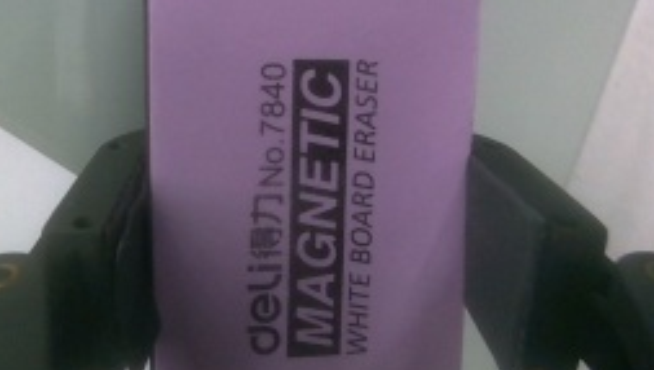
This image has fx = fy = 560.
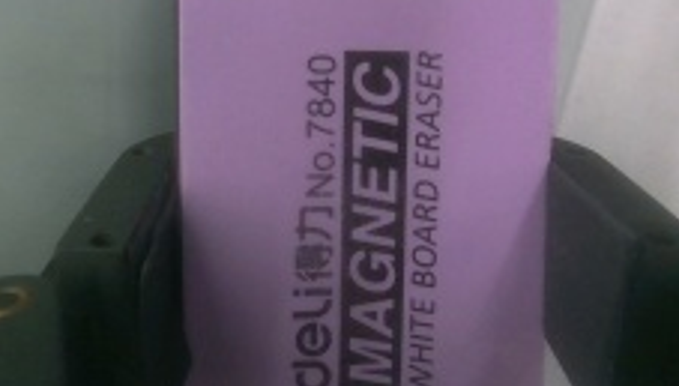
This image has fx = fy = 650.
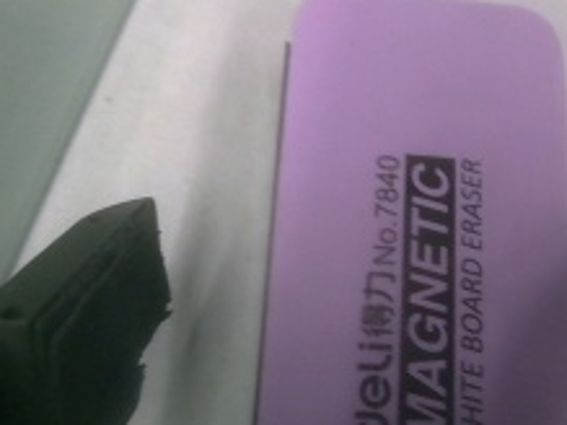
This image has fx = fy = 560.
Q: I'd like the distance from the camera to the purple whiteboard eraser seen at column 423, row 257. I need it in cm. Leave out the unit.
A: 9.0
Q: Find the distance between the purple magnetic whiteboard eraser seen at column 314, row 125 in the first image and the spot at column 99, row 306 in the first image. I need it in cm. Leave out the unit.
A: 3.9
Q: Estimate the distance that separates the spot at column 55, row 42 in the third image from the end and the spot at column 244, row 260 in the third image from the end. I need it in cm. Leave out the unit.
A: 4.9
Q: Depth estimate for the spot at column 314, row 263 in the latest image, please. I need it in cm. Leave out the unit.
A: 8.9
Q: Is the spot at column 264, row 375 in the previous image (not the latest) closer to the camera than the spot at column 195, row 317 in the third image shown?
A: Yes.
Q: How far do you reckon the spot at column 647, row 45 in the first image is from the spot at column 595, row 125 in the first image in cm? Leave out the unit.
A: 4.2
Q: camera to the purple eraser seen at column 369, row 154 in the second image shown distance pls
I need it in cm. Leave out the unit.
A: 8.5
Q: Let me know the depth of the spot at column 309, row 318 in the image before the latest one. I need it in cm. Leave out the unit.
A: 8.7
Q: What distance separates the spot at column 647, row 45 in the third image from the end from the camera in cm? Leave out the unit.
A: 23.9
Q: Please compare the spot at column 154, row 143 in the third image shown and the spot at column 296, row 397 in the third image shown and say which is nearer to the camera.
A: spot at column 296, row 397 in the third image shown
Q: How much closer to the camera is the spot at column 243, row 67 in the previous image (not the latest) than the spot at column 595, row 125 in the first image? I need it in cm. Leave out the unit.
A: 14.9
